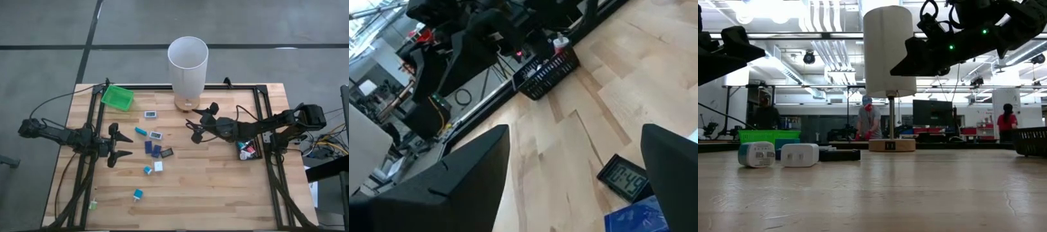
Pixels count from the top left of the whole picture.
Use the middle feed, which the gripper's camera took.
Q: Tell me how far the end effector's fingertips are from the display at (625, 179). I need it in cm.
A: ~20.4 centimeters
